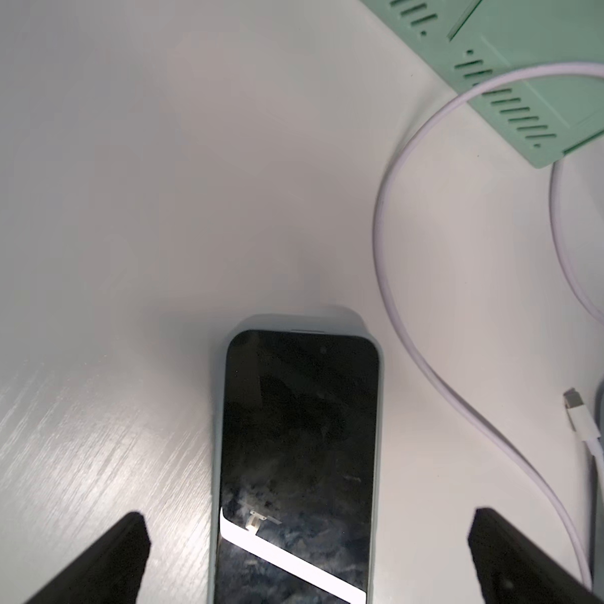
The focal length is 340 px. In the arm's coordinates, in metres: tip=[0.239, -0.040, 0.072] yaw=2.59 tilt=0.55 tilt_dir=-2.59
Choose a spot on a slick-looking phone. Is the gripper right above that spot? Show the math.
Slick-looking phone: pixel (301, 419)
Where the gripper would land: (277, 450)
Gap right in the image ≈ 0.011 m
Gap up in the image ≈ 0.011 m
Image right, in the arm's axes = (cos(yaw), sin(yaw)) = (cos(2.59), sin(2.59)) = (-0.852, 0.524)
Image up, in the arm's axes = (-sin(yaw), cos(yaw)) = (-0.524, -0.852)
Move = gap right * image right + gap up * image up = 0.011 * (-0.852, 0.524) + 0.011 * (-0.524, -0.852) = (-0.015, -0.004) m
Goal = tip + move = (0.239, -0.040) + (-0.015, -0.004) = (0.224, -0.044) m
Distance to move = sqrt((-0.015)^2 + (-0.004)^2) = 0.016 m
Lined up (within 0.02 m)? 0.016 < 0.02, so yes
